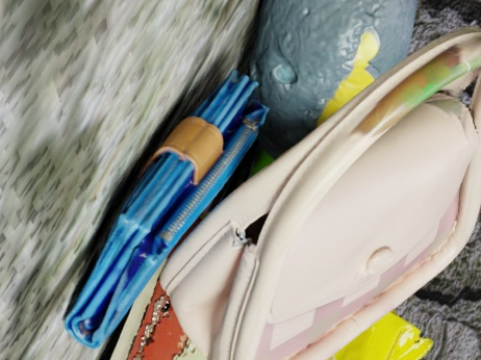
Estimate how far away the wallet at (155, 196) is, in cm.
49.4
